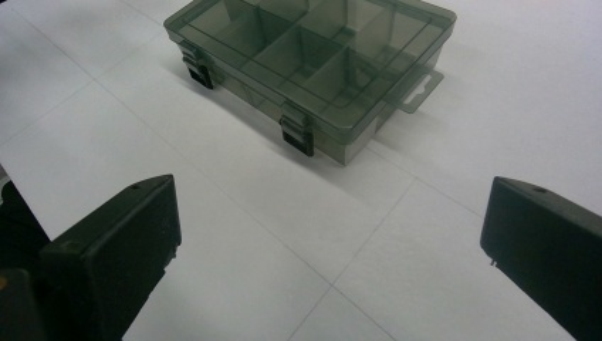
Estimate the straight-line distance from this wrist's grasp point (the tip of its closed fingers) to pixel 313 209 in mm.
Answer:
102

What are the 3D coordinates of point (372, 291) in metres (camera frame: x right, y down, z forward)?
(0.043, 0.072, 0.182)

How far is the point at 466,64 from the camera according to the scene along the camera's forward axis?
0.259 meters

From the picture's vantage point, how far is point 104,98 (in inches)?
11.55

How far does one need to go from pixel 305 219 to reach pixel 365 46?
146 millimetres

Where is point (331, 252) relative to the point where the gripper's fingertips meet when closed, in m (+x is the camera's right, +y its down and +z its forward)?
(0.011, 0.046, 0.084)

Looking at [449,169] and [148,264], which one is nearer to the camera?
[148,264]

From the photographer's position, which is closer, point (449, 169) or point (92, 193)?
point (449, 169)

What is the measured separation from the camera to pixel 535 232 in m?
0.075

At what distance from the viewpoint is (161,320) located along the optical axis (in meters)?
0.189

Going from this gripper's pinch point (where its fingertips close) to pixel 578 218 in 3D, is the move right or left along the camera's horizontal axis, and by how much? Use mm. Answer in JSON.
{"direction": "right", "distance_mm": 53}

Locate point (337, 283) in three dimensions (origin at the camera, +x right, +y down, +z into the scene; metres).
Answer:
(0.022, 0.069, 0.187)

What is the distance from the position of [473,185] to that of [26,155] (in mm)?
364

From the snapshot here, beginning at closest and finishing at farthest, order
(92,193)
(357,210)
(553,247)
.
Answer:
(553,247) → (357,210) → (92,193)

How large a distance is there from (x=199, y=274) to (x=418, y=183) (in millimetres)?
158

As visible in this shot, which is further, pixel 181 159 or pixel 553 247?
pixel 181 159

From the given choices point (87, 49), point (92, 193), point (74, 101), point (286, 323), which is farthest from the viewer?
point (87, 49)

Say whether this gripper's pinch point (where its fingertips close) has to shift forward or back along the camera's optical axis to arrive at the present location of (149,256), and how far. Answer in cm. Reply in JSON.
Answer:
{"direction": "back", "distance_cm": 3.8}

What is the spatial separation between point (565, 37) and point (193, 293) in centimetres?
35.5

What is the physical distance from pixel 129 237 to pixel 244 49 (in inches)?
9.77

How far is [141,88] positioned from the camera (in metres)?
0.294

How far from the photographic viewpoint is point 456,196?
0.204m

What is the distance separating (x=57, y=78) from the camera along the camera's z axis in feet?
1.039

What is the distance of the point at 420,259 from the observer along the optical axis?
18.8 centimetres

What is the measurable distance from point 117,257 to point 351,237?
0.156 m

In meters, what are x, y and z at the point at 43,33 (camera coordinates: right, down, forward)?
(-0.301, -0.160, 0.360)

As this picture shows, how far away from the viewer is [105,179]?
9.70 inches
